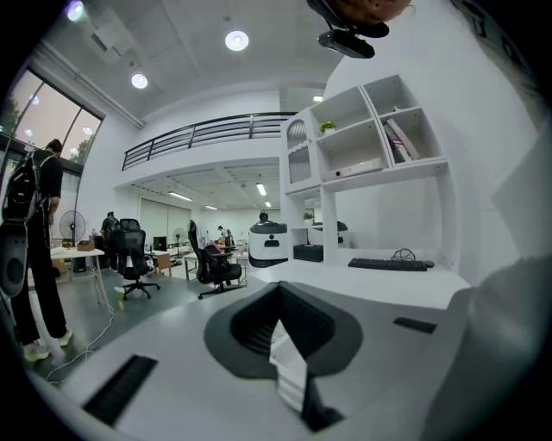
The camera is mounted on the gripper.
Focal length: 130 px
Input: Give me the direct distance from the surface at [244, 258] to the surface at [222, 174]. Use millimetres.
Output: 2330 millimetres
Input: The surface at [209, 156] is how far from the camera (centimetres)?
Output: 244.2 centimetres
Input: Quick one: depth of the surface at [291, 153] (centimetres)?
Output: 94.8 centimetres
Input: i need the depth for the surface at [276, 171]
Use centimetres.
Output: 364.1 centimetres
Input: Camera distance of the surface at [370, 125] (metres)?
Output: 0.581 metres
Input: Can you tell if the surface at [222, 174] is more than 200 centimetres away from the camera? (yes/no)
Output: Yes
